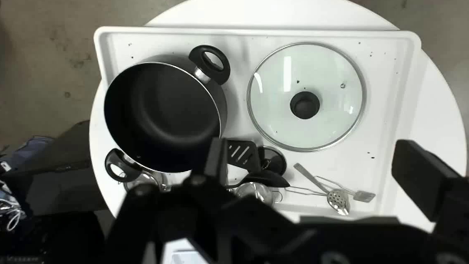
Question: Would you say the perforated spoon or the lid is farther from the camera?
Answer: perforated spoon

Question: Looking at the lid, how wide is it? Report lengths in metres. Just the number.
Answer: 0.248

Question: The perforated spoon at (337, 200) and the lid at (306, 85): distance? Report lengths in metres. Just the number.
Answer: 0.303

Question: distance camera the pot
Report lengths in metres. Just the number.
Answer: 0.725

